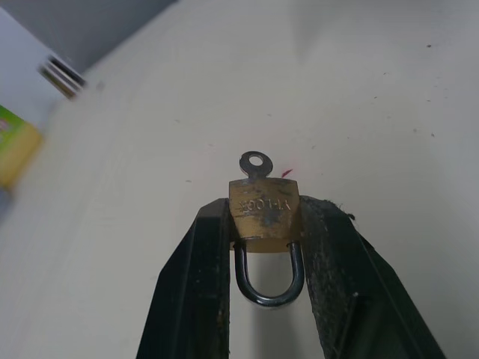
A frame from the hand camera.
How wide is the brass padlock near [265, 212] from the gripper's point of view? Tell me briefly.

The estimated width of the brass padlock near [265, 212] is 2.0 cm.

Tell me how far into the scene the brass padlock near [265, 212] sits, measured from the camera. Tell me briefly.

From where the picture was taken, the brass padlock near [265, 212] is about 8.9 cm away.

